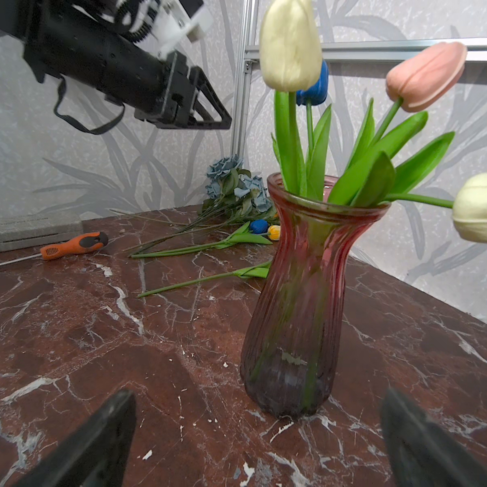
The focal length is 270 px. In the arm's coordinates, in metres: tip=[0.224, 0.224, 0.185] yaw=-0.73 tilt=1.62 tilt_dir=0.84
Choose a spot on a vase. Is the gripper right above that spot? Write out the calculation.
Vase: at (293, 333)
Spot straight below the gripper: below the image
Error right in the image ≈ 0.047 m
Error up in the image ≈ 0.123 m
Image right, in the arm's axes = (cos(yaw), sin(yaw)) = (cos(-0.73), sin(-0.73)) = (0.745, -0.667)
Image up, in the arm's axes = (-sin(yaw), cos(yaw)) = (0.667, 0.745)
Move = error right × image right + error up × image up = 0.047 × (0.745, -0.667) + 0.123 × (0.667, 0.745) = (0.117, 0.060) m
Goal = tip + move = (0.224, 0.224) + (0.117, 0.060) = (0.341, 0.284) m
Length of the move = √(0.117² + 0.060²) = 0.131 m
Lined up (within 0.02 m)? 0.131 ≥ 0.02, so no
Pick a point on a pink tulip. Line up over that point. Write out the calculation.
Pink tulip: at (425, 75)
Spot straight below the gripper: below the image
Error right in the image ≈ 0.097 m
Error up in the image ≈ 0.134 m
Image right, in the arm's axes = (cos(yaw), sin(yaw)) = (cos(-0.73), sin(-0.73)) = (0.745, -0.667)
Image up, in the arm's axes = (-sin(yaw), cos(yaw)) = (0.667, 0.745)
Move = error right × image right + error up × image up = 0.097 × (0.745, -0.667) + 0.134 × (0.667, 0.745) = (0.162, 0.035) m
Goal = tip + move = (0.224, 0.224) + (0.162, 0.035) = (0.386, 0.259) m
Length of the move = √(0.162² + 0.035²) = 0.166 m
Lined up before the move (within 0.02 m)? 0.166 ≥ 0.02, so no
